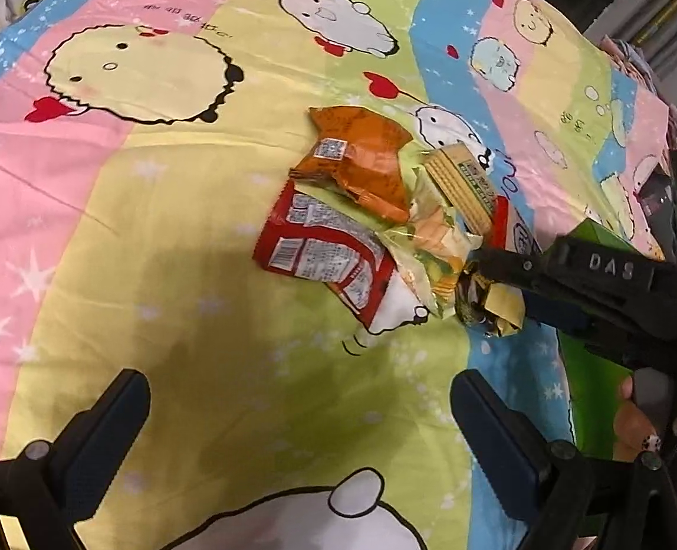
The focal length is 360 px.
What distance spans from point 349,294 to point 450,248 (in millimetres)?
67

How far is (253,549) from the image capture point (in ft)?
0.382

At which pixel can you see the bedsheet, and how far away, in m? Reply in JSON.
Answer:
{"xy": [68, 215], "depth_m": 0.141}

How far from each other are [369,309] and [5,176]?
0.219 m

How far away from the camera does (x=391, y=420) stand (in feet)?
0.589

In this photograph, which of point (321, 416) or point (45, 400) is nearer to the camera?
point (45, 400)

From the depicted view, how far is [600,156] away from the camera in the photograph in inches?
23.71

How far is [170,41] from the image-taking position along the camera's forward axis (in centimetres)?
23.0

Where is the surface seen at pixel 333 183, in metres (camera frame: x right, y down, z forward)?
(-0.003, -0.057, 0.221)

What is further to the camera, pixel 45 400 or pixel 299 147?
pixel 299 147

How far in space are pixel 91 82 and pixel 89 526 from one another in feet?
0.846

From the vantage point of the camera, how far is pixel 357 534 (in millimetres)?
139

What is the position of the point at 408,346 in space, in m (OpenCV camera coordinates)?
(0.042, 0.042, 0.207)

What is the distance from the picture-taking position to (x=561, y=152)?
1.723 feet

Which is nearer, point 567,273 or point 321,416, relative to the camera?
point 567,273

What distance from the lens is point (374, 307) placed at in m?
0.207

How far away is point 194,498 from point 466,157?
317 millimetres

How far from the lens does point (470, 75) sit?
0.482 m
